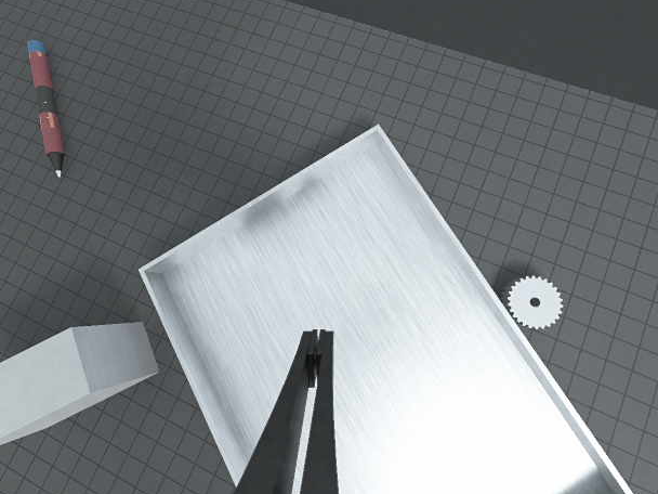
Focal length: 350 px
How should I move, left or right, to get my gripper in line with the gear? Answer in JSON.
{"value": "right"}

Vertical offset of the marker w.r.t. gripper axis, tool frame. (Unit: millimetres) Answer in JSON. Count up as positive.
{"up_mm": 110}

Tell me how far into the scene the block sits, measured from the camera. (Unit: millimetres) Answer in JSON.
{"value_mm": 183}

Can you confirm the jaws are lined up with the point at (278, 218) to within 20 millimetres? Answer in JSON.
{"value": false}

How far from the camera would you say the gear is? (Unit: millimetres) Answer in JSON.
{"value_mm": 207}

